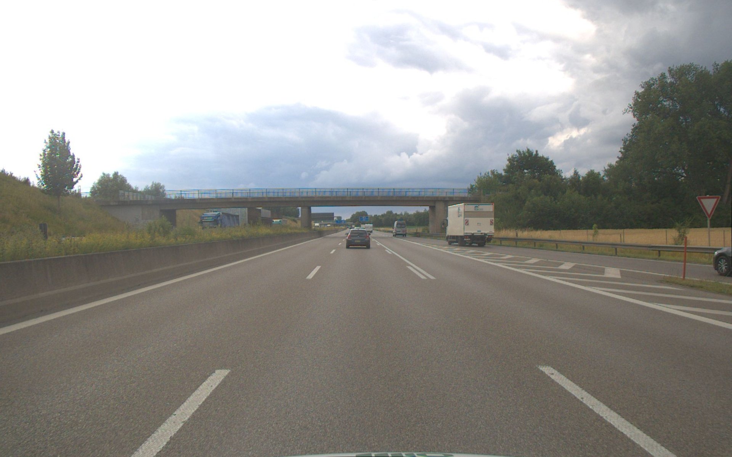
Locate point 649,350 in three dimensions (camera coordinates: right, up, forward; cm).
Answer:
(348, -151, 774)

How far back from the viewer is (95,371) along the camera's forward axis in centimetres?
660

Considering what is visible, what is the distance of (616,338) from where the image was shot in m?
8.68

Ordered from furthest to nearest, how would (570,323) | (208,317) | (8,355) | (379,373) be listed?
1. (208,317)
2. (570,323)
3. (8,355)
4. (379,373)

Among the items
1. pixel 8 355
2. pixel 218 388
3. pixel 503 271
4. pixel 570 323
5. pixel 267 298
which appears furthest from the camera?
pixel 503 271

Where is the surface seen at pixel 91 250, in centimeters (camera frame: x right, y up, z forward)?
(-671, -58, 1470)

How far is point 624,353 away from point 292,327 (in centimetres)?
474

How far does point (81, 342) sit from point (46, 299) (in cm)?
364

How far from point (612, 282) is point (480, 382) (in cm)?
1285

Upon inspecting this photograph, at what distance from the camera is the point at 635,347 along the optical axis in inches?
314

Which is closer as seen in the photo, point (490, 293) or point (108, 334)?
point (108, 334)

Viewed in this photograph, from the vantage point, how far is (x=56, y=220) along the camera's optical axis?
231 ft

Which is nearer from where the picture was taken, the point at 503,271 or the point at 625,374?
the point at 625,374

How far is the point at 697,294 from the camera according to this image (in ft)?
47.3

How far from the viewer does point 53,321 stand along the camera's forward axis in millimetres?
10019

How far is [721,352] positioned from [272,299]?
850 cm

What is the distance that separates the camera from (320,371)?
21.4 ft

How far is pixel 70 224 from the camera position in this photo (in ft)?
230

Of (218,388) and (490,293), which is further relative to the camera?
(490,293)

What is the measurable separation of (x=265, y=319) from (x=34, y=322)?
366cm

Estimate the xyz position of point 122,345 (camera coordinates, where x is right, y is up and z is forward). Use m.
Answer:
(-3.26, -1.50, 8.02)

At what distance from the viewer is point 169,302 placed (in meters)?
12.8

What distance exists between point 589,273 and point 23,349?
17.6 meters
